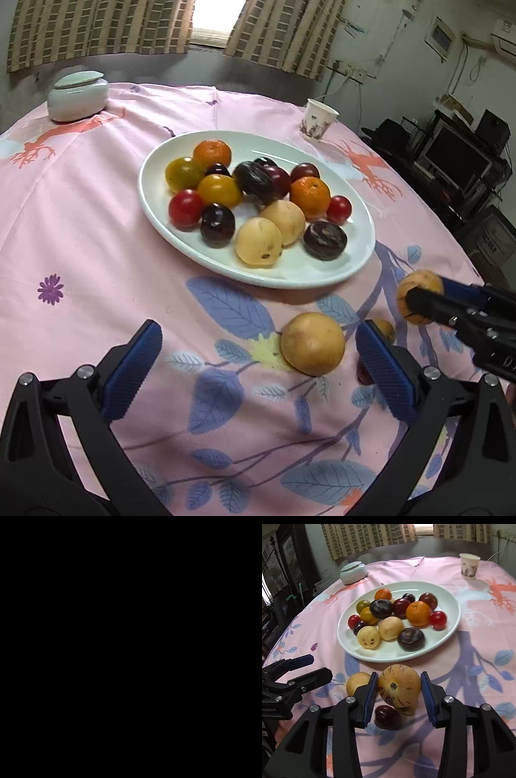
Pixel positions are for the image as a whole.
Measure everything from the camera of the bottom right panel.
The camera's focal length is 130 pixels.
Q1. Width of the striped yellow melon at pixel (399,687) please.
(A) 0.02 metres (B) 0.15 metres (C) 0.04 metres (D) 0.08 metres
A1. (C)

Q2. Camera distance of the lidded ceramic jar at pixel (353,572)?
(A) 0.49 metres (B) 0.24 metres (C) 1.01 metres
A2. (A)

